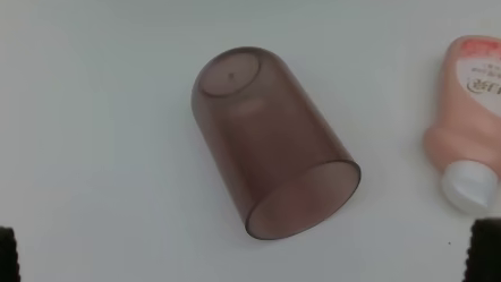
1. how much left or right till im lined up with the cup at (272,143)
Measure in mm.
Close to 22mm to the right.
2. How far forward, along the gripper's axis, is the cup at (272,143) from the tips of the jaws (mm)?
Around 191mm forward.
